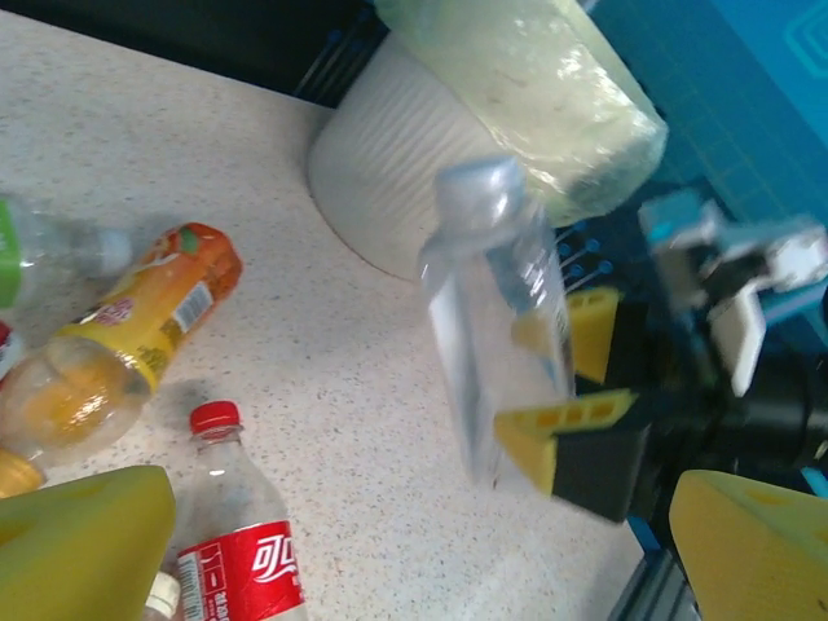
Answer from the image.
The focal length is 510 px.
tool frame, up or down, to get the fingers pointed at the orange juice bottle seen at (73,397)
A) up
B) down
B) down

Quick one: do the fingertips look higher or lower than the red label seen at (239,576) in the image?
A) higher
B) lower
A) higher

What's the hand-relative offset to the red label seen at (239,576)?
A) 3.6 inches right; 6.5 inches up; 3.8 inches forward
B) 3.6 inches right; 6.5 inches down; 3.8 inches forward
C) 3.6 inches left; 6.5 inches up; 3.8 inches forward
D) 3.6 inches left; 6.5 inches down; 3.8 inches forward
D) 3.6 inches left; 6.5 inches down; 3.8 inches forward

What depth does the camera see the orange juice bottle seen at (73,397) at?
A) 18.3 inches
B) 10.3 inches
B) 10.3 inches

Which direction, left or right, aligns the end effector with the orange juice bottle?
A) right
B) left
B) left

